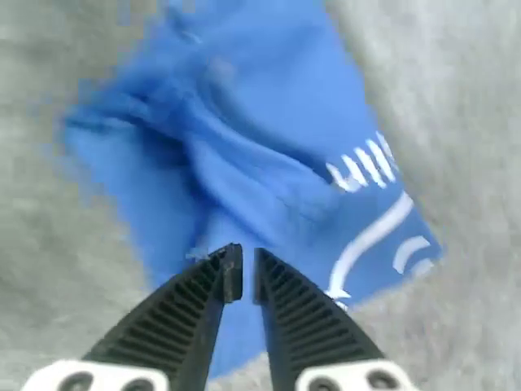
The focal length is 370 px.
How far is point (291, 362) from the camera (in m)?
0.082
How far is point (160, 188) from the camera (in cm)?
19.7
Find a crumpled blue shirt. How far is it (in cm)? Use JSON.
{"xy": [244, 146], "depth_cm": 18.9}
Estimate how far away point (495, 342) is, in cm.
24.0
